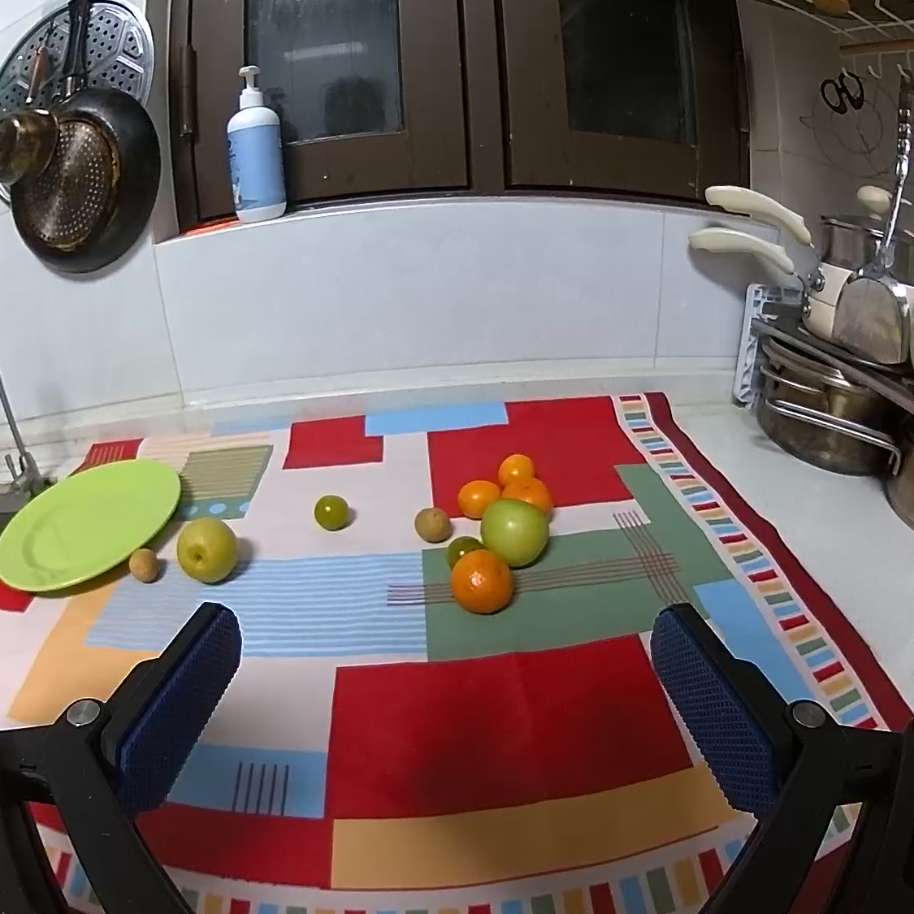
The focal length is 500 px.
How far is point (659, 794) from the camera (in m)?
0.191
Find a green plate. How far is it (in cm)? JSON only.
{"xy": [84, 526], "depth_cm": 40.6}
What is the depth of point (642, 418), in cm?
54.9
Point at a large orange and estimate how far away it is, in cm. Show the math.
Position in the image: (481, 578)
Opposite edges: (459, 559), (505, 605)
Apparent span = √((505 − 459)² + (605 − 559)²) = 65 px
Actual span ≈ 4.2 cm
Distance from the camera = focal length × actual span ÷ apparent span = 500 × 4.2 ÷ 65 = 32.3 cm
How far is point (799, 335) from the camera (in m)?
0.450
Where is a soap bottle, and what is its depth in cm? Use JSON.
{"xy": [256, 127], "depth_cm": 42.6}
